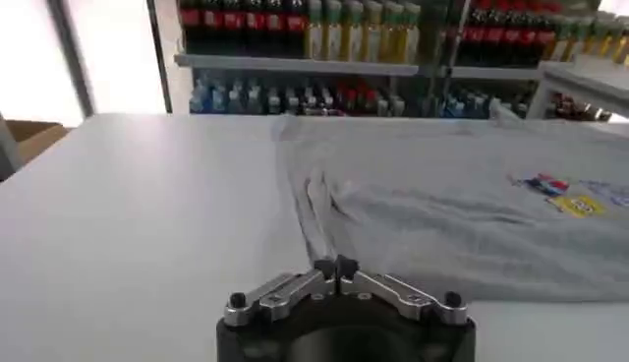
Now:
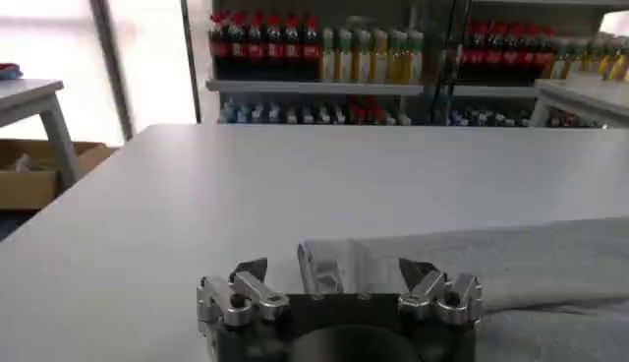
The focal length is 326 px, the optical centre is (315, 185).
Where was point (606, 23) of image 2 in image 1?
[605, 0]
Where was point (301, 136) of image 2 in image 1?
[293, 132]
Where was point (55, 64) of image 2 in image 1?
out of view
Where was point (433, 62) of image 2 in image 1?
[431, 39]
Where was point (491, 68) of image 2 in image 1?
[491, 47]
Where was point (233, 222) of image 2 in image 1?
[205, 284]
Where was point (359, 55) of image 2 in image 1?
[349, 29]
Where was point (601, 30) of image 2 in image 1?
[601, 7]
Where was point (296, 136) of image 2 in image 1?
[287, 132]
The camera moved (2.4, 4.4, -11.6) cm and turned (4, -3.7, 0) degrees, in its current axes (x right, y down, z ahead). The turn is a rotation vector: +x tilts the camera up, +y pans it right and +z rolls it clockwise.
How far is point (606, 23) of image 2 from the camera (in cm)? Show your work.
Match in image 1: (605, 0)
Lens distortion: small
Corrected for the turn = (605, 0) rotated by (-4, 3.7, 0) degrees = (633, 19)
Disparity in x = 633 - 606 = 27 px
Pixels from centre = 633 - 315 = 318 px
Depth = (focal length * move right - pixels from centre * move ahead) / disparity = (326 * 2.4 - 318 * (-11.6)) / 27 = (782.4 - (-3688.8)) / 27 = 4471.2 / 27 = 165.6 cm
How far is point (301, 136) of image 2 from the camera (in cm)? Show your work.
Match in image 1: (293, 132)
Lens distortion: small
Corrected for the turn = (293, 132) rotated by (-4, 3.7, 0) degrees = (314, 155)
Disparity in y = 155 - 136 = 19 px
Pixels from centre = 155 - 185 = -30 px
Depth = (focal length * move down - pixels from centre * move ahead) / disparity = (326 * 4.4 - (-30) * (-11.6)) / 19 = (1434.4 - 348) / 19 = 1086.4 / 19 = 57.2 cm
